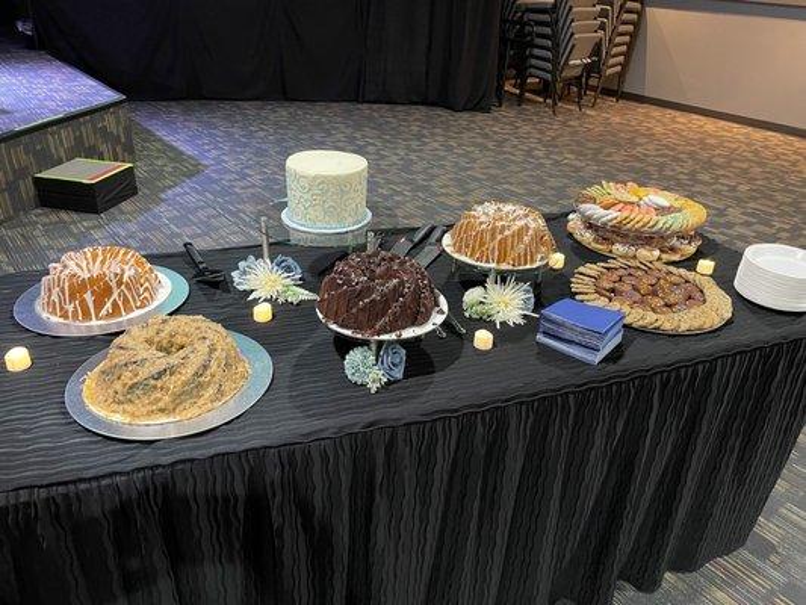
**How much distance lies between the glazed bundt cake located at [167, 371] and the green and black box located at [86, 185], point to point?**
That's roughly 252 centimeters.

**What depth does the camera see the green and black box at?**
Around 380 centimeters.

**How far does the round silver platter located at [176, 427] lie from the point of view of this shot?**
The camera is 151 centimeters from the round silver platter located at [176, 427].

**From this vantage point, how far off is the glazed bundt cake located at [167, 371]?**
I'd estimate 153 centimeters.

**What distance is the cookie platter located at [654, 295] from the camera at?**
That's 192 centimeters.

